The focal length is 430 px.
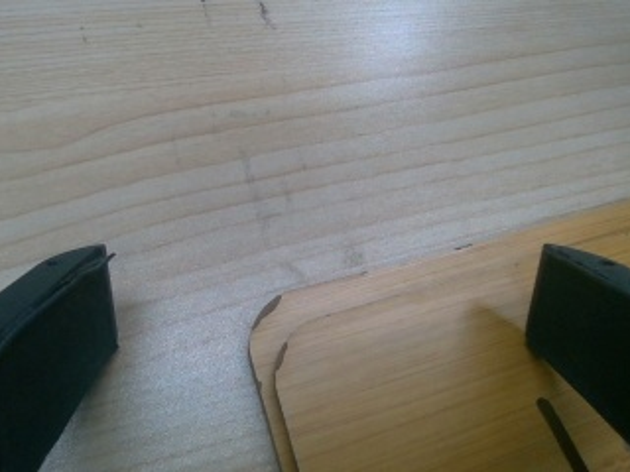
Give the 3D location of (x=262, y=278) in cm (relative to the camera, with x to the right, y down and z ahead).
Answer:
(-1.3, 1.1, 10.6)

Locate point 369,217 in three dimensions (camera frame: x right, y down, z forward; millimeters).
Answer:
(14, -5, 119)

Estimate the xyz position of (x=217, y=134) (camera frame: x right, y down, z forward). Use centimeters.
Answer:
(-2.9, -3.0, 12.5)

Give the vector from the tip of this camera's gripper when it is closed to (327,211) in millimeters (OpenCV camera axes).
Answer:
(4, -14, 4)

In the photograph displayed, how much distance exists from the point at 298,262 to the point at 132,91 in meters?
0.076

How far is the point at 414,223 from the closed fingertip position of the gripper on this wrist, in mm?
31

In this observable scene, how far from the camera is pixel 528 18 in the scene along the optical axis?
0.581 feet

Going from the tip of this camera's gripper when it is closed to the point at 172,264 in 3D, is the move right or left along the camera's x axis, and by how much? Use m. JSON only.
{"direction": "left", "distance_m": 0.035}

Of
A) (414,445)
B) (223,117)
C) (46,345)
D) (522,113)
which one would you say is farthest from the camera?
(522,113)

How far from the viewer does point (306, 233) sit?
0.114 meters

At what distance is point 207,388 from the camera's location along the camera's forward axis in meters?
0.091

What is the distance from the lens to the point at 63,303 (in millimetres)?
65

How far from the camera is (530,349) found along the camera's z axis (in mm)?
101

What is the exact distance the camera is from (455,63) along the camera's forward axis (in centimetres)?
15.7

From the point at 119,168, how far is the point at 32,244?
3.0cm

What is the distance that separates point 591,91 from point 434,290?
110 mm

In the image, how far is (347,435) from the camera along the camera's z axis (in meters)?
0.085

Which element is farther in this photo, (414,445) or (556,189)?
(556,189)

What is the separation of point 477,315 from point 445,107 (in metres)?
0.075

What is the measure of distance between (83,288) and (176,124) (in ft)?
0.225

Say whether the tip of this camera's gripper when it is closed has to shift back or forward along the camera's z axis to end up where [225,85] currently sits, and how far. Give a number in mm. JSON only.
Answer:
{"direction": "forward", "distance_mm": 21}

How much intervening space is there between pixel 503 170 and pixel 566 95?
47 mm

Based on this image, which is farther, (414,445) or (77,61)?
(77,61)

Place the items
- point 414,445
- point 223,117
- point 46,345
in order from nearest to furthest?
point 46,345, point 414,445, point 223,117

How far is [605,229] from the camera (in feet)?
0.404

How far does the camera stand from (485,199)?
0.423 ft
